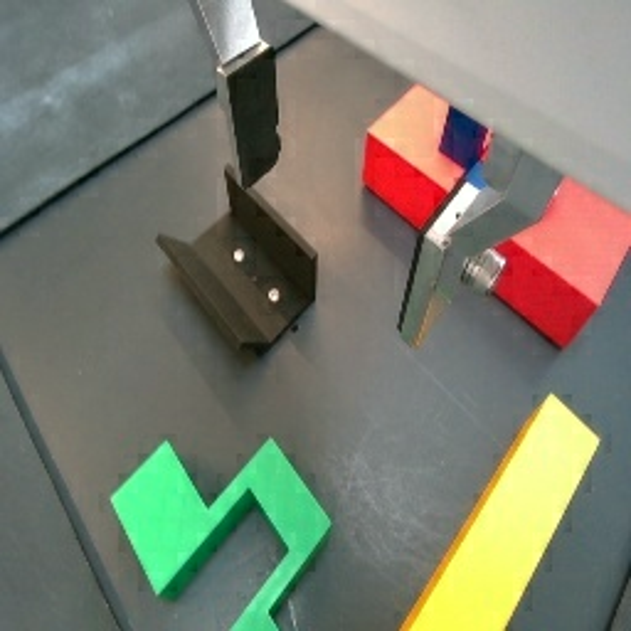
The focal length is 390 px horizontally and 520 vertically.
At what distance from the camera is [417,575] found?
26.1 centimetres

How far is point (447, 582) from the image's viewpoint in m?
0.227

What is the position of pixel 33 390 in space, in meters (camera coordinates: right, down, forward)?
(-0.233, 0.048, 0.322)

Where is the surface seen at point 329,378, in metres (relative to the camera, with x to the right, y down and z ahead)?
(0.017, 0.040, 0.325)

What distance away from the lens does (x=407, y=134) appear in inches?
14.91

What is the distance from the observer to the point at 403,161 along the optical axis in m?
0.368

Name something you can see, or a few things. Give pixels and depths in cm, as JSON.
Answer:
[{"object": "dark fixture", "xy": [242, 272], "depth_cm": 36.7}]

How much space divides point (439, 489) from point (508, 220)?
229 millimetres

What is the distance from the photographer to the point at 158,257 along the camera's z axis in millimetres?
383

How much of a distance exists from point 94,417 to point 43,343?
0.083 metres

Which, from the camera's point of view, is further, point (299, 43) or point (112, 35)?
point (299, 43)

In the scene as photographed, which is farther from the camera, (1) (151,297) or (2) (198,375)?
(1) (151,297)

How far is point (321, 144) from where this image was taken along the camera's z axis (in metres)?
0.456

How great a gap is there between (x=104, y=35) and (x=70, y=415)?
0.331 metres

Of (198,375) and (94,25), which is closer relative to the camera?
(198,375)

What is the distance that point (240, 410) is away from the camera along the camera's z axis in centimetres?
31.3

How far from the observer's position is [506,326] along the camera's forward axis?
346 millimetres

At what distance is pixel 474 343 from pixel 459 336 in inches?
0.52
